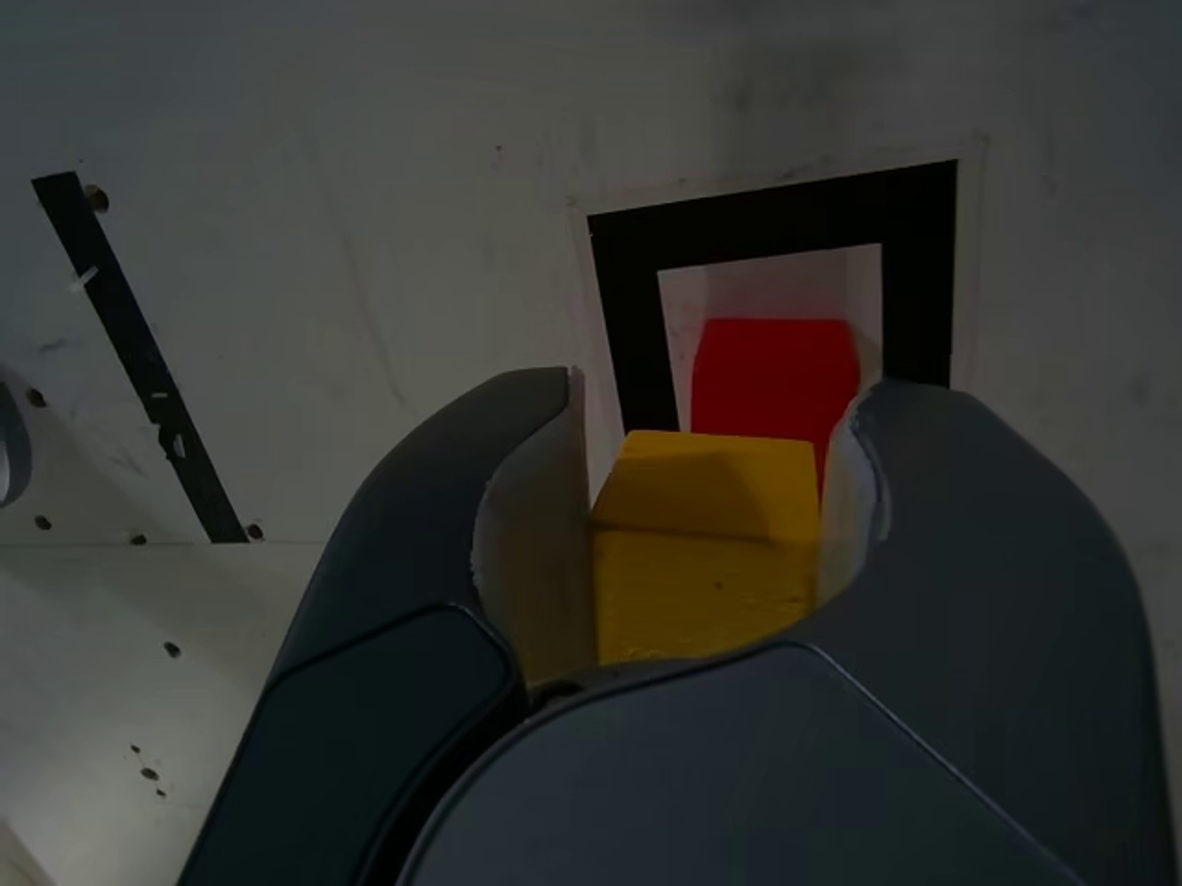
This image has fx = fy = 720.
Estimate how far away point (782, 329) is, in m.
0.203
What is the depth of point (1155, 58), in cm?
16.2
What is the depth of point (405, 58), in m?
0.199
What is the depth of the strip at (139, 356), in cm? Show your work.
Physical size ≈ 14.9 cm
Endpoints: (51, 175), (230, 542)
Apparent size = sqrt((230 - 51)^2 + (542 - 175)^2) = 408 px
Depth = focal length * physical size / apparent size = 720 * 14.9 / 408 = 26.3 cm
